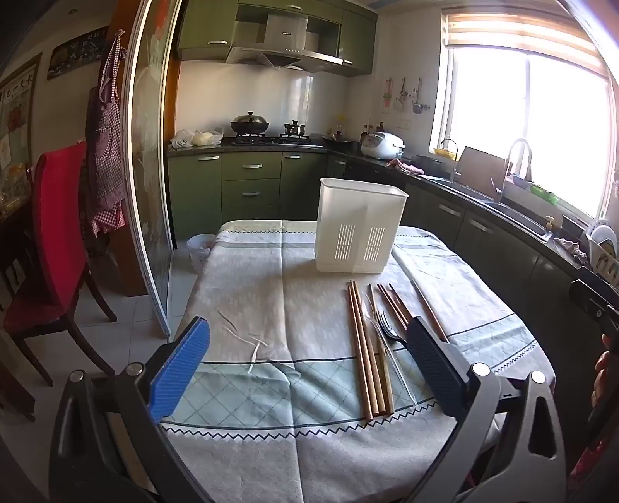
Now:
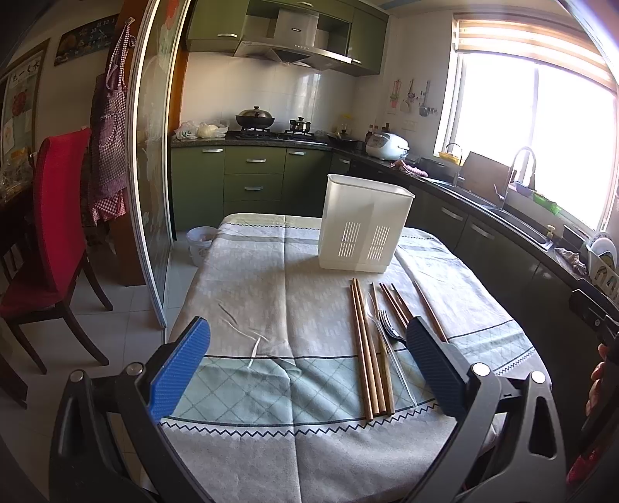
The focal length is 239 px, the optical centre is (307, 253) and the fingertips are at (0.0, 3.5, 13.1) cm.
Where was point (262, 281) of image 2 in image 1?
[260, 287]
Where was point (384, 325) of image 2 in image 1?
[382, 326]
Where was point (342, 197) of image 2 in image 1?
[335, 200]
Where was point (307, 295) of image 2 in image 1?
[305, 299]
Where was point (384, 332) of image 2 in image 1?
[382, 333]
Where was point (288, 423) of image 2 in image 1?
[288, 426]
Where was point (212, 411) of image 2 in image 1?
[215, 415]
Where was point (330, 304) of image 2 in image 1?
[328, 307]
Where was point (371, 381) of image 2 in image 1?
[370, 382]
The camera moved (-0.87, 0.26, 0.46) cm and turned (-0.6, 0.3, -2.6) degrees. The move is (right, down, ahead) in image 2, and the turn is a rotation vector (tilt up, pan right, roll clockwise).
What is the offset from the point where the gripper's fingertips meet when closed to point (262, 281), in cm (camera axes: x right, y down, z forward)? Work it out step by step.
In image 1: (260, 287)
Lens distortion: small
Without the rotation = (260, 287) rotated by (0.6, -0.3, 2.6) degrees = (257, 282)
Disparity in x = 257 - 262 = -5 px, too small to triangulate
Estimated depth ≈ 37.4 cm
Right of the camera ≈ -7.2 cm
Down from the camera ≈ 4.4 cm
From the fingertips = (right, down, depth) - fingertips = (-7.2, 4.4, 37.4) - (0.0, 3.5, 13.1) = (-7.2, 0.9, 24.3) cm
Would the fingertips close on that exact spot? no
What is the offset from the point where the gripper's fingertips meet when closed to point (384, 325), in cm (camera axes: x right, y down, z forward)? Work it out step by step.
In image 1: (382, 326)
Lens distortion: small
Without the rotation = (382, 326) rotated by (0.6, -0.3, 2.6) degrees = (377, 326)
Disparity in x = 377 - 384 = -7 px, too small to triangulate
Estimated depth ≈ 31.2 cm
Right of the camera ≈ 10.9 cm
Down from the camera ≈ 10.1 cm
From the fingertips = (right, down, depth) - fingertips = (10.9, 10.1, 31.2) - (0.0, 3.5, 13.1) = (10.9, 6.6, 18.1) cm
Would the fingertips close on that exact spot? no
